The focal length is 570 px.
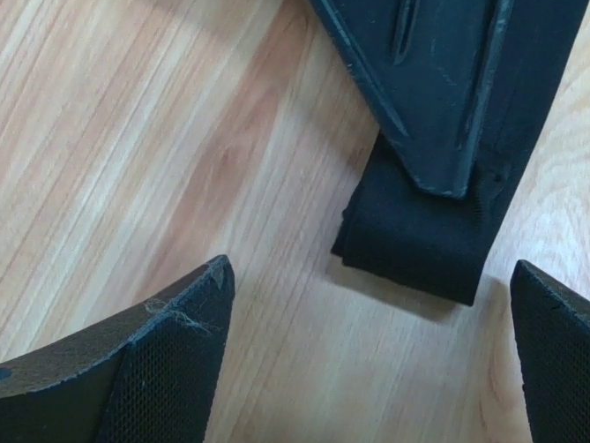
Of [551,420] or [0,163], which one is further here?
[0,163]

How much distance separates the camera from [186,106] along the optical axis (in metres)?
0.172

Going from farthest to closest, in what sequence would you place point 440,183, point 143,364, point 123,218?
point 123,218 > point 440,183 > point 143,364

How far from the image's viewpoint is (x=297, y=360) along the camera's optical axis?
152 millimetres

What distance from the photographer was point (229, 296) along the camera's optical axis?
151 millimetres

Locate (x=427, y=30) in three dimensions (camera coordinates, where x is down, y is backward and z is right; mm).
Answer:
(-46, -133, 32)

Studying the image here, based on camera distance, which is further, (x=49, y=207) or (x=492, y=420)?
(x=49, y=207)

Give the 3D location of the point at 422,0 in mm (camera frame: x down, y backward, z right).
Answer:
(-53, -133, 31)

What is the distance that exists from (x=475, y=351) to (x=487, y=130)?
0.192 feet

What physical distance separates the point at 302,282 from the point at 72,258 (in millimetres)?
63

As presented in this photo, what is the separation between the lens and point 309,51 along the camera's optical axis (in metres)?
0.174

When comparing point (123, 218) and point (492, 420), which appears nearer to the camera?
point (492, 420)

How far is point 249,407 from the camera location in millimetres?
150

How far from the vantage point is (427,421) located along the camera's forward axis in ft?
0.477

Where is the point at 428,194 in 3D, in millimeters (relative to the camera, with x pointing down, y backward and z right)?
(-7, -140, 33)

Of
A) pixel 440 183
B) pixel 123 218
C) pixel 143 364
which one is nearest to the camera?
pixel 143 364

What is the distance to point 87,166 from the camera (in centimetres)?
17.0

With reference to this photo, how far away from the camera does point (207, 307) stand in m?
0.131

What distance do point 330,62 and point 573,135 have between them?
0.076 metres

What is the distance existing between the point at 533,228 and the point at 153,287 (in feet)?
0.348

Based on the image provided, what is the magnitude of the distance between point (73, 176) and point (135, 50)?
1.66 inches

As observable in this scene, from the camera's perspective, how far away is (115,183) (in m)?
0.168

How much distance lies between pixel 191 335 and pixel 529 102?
0.333 feet
